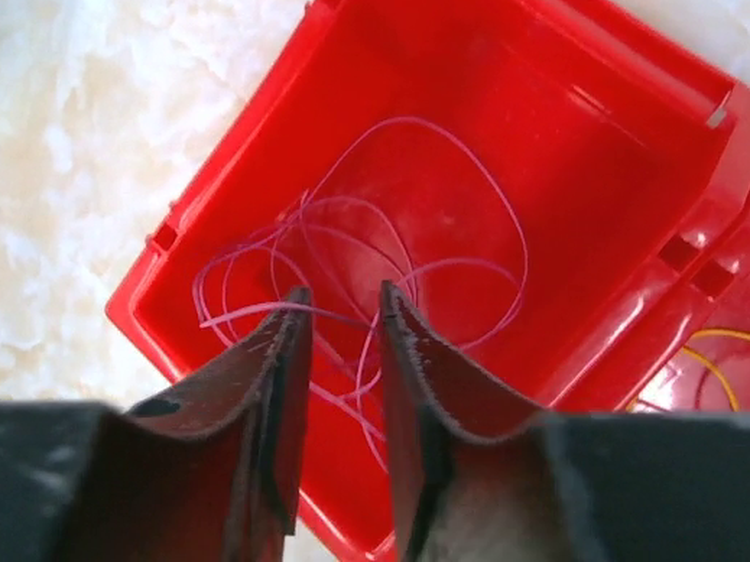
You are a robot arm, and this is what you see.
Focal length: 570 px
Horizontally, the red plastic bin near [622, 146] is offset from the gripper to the right.
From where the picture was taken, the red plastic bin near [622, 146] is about 20cm away.
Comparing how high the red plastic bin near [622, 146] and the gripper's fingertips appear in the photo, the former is higher.
